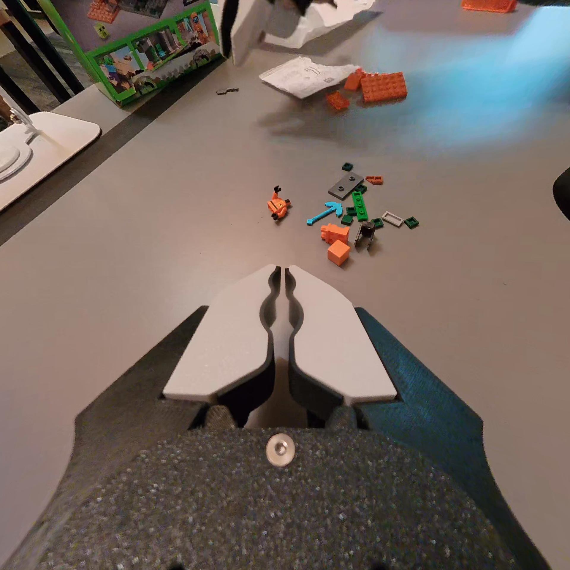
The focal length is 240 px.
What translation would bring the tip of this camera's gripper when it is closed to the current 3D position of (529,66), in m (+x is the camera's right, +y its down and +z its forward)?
(0.284, -0.245, 0.134)

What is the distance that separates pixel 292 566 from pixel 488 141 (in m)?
0.325

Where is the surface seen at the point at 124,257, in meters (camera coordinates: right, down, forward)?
(-0.143, -0.025, 0.213)

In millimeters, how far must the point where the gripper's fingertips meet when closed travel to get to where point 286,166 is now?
152

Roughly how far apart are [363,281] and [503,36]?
420 mm

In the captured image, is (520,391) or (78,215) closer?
(520,391)

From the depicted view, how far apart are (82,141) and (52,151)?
3.7 centimetres

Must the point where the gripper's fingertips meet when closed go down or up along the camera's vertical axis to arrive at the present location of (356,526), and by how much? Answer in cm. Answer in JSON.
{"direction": "down", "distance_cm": 4.9}

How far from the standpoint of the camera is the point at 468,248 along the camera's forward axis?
0.178 meters

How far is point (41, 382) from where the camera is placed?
168mm

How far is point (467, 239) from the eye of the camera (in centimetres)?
18.2

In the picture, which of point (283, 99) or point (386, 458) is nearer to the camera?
point (386, 458)

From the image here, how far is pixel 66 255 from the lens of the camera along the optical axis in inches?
8.73

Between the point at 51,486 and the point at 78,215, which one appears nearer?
the point at 51,486

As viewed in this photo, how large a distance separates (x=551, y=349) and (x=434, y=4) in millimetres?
561

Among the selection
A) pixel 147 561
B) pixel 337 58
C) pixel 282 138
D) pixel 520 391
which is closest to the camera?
pixel 147 561

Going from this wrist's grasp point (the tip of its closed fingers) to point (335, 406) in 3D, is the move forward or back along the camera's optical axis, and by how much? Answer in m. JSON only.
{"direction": "back", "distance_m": 0.079}

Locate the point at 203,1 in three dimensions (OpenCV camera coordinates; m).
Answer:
(-0.115, -0.401, 0.338)

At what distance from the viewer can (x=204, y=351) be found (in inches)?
2.96

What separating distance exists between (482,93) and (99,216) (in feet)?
1.412

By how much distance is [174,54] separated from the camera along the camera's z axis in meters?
0.341

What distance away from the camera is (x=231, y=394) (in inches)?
2.53

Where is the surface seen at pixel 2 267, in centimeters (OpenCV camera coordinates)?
(-26.5, -1.6, 22.4)

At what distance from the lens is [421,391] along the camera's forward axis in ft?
0.214

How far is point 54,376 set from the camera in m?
0.169

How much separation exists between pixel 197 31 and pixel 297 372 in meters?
0.506

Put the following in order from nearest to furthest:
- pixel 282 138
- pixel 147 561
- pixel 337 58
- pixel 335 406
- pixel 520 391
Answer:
pixel 147 561 → pixel 335 406 → pixel 520 391 → pixel 282 138 → pixel 337 58
